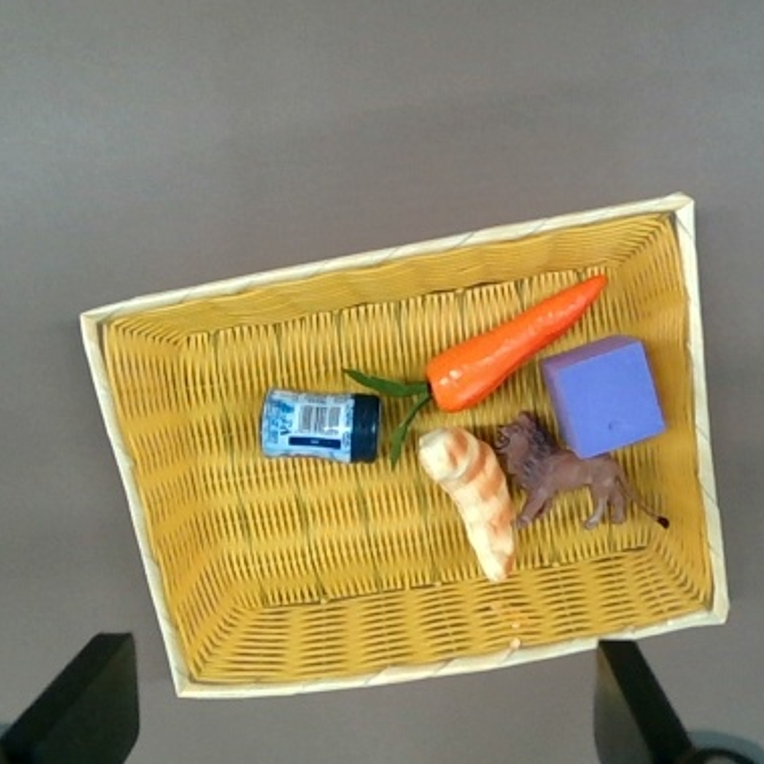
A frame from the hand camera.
- lateral and vertical TCP move to the toy carrot at <468, 369>: 4.3 cm to the right and 1.9 cm up
- fingers to the yellow basket at <307, 575> forward along the gripper's pointing direction: 41.0 cm
- the yellow basket at <307, 575> lateral side relative to the gripper: left
